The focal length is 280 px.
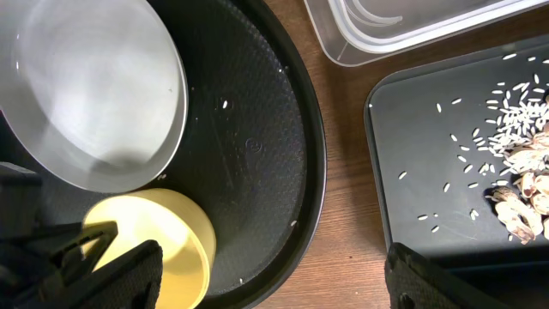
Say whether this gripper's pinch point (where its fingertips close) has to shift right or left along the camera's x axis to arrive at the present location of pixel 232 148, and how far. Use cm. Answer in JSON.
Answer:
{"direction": "left", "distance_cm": 3.3}

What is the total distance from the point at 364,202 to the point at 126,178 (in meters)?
0.22

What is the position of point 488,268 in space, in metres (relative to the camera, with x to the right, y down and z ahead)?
(0.178, 0.094, 0.227)

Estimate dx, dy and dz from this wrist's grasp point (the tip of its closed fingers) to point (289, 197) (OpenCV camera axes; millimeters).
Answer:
(15, 3, 147)

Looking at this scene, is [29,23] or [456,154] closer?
[456,154]

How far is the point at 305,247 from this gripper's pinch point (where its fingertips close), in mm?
146

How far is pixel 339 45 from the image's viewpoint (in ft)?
0.65

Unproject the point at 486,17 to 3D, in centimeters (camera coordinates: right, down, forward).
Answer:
(13.7, -8.7, 17.6)

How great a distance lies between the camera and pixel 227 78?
0.734ft

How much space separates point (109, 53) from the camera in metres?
0.24

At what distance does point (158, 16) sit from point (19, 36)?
0.13 m

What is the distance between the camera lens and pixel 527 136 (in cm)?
19.5

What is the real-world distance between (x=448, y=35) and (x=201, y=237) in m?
0.24

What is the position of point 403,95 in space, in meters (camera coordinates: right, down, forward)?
(0.097, -0.043, 0.204)

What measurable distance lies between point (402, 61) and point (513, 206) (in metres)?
0.14

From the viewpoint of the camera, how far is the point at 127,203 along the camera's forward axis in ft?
0.83

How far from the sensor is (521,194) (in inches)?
8.11

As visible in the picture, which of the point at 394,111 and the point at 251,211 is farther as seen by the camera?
the point at 251,211

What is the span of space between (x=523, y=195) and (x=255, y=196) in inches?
8.13

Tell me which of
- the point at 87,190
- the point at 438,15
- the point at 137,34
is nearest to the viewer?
the point at 438,15

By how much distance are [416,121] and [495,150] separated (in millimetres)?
60

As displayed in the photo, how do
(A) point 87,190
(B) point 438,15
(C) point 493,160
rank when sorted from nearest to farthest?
(B) point 438,15
(C) point 493,160
(A) point 87,190

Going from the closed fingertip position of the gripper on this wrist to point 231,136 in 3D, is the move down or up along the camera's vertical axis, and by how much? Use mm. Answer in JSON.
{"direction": "up", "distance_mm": 50}

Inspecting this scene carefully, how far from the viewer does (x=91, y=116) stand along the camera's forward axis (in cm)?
25.8

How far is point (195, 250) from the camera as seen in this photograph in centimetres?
27.1

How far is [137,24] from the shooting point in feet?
0.74

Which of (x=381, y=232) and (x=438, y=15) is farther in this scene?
(x=381, y=232)
